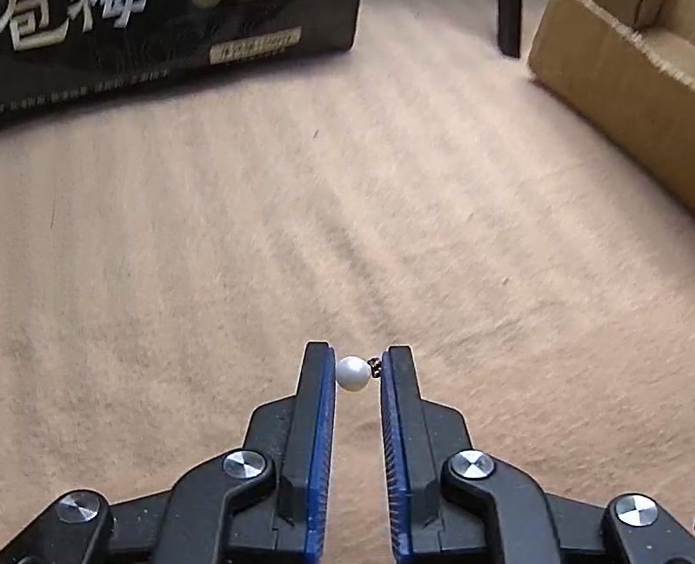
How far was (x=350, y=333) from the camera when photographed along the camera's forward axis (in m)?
0.184

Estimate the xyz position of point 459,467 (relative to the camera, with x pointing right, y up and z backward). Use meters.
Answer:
(0.018, -0.030, -0.081)

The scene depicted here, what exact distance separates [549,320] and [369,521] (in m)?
0.097

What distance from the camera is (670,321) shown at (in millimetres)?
190

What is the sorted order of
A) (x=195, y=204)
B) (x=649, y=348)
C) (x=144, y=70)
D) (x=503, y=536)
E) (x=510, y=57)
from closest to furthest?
1. (x=503, y=536)
2. (x=649, y=348)
3. (x=195, y=204)
4. (x=144, y=70)
5. (x=510, y=57)

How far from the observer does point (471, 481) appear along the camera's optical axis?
7.9cm

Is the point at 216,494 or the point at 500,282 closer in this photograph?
the point at 216,494

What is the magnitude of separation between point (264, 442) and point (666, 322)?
0.173 meters

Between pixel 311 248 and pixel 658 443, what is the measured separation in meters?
0.149

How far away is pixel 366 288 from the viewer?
193 millimetres

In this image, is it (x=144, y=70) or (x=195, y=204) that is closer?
(x=195, y=204)

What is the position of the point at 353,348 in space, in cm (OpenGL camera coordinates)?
(0.2, -2.3, -18.1)

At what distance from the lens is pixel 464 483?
78mm

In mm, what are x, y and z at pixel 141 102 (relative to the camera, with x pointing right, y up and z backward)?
(-103, 88, -242)

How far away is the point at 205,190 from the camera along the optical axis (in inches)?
8.40

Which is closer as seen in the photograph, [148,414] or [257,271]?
[148,414]

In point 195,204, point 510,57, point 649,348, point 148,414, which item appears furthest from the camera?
point 510,57

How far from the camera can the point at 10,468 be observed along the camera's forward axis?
0.481 feet

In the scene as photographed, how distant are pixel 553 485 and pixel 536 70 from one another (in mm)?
214

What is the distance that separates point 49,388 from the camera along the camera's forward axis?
164 mm

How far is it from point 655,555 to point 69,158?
0.252 metres

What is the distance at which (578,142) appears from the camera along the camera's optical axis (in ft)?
0.795

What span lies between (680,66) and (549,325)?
235 millimetres
